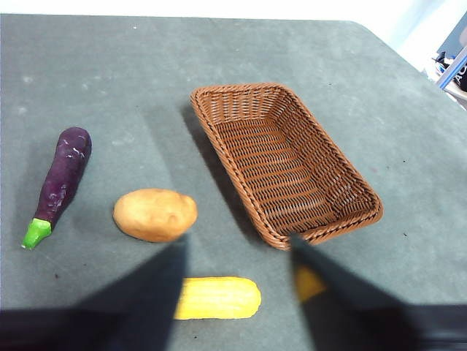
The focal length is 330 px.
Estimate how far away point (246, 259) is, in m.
0.421
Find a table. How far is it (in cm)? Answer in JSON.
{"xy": [109, 73], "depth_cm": 57.6}
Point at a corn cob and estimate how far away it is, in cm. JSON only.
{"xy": [217, 297], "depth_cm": 33.7}
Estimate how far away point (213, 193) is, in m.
0.473
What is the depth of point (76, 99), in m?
0.516
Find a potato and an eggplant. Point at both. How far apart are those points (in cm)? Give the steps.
Potato: pixel (155, 214), depth: about 36.1 cm
Eggplant: pixel (60, 181), depth: about 38.0 cm
Difference in the image plane: about 11.7 cm
Depth difference = 38.0 - 36.1 = 1.9 cm
Distance = sqrt(difference in the image plane^2 + depth difference^2) = sqrt(11.7^2 + 1.9^2) = 11.9 cm
